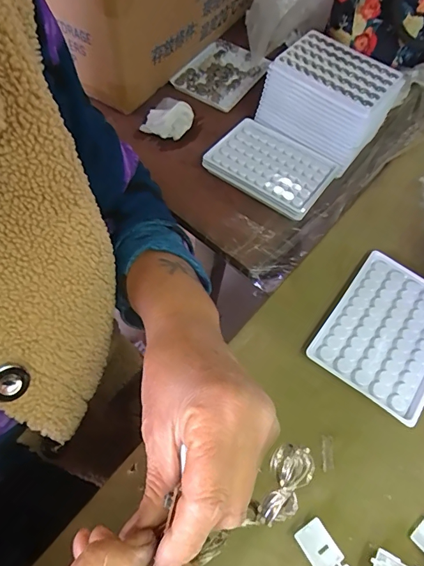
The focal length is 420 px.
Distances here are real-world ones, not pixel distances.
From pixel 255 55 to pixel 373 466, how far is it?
520 millimetres

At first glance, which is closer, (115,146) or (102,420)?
(115,146)

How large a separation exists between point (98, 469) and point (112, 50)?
1.383 ft

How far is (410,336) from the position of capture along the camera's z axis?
13.71 inches

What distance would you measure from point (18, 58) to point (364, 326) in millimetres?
302

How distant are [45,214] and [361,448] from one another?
26.8 cm

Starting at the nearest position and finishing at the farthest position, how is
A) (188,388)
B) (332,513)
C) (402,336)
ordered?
(188,388), (332,513), (402,336)

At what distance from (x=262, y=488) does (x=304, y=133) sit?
0.393 m

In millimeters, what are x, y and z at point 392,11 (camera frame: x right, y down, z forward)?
(217, -327, 499)

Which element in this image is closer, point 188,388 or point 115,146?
point 188,388

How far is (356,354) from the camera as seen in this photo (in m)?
0.335

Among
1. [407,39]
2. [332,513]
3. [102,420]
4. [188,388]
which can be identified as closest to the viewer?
[188,388]

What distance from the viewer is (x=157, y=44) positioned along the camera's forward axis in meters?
0.475

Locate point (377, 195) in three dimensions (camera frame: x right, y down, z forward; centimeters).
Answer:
(17.6, -9.3, 44.3)

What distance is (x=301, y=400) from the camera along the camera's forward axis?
317 mm

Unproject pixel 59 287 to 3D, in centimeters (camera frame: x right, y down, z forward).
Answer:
(-9.5, 0.3, 25.8)

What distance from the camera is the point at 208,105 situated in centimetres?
52.9

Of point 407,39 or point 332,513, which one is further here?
point 407,39

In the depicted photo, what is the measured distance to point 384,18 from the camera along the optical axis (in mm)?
512

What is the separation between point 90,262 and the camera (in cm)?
26.7

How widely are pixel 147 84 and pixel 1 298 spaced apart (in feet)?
1.188

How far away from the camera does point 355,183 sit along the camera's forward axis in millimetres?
471

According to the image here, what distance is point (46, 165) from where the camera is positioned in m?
0.225
